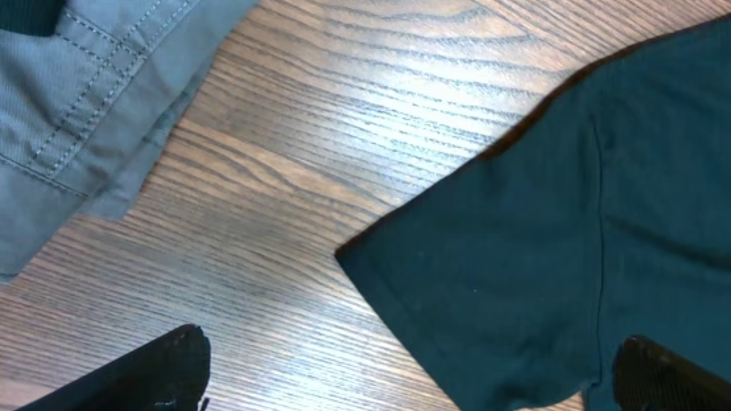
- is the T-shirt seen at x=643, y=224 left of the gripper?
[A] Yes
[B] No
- B
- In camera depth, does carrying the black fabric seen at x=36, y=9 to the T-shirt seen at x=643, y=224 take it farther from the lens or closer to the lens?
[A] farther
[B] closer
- A
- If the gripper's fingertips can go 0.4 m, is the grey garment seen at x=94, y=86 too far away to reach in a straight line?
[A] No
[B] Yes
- A
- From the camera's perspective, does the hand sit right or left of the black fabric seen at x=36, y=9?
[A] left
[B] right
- B
